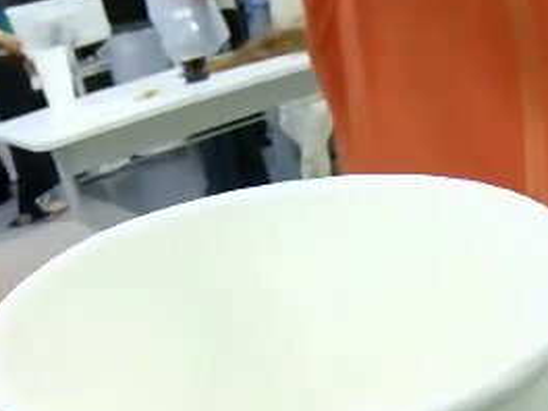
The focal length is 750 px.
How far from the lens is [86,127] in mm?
1585

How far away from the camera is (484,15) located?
32.5cm

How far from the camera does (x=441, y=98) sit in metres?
0.355

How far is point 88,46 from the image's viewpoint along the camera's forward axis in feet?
16.483

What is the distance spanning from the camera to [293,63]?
1.866m

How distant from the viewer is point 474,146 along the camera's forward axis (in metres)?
0.348

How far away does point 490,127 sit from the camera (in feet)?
1.114
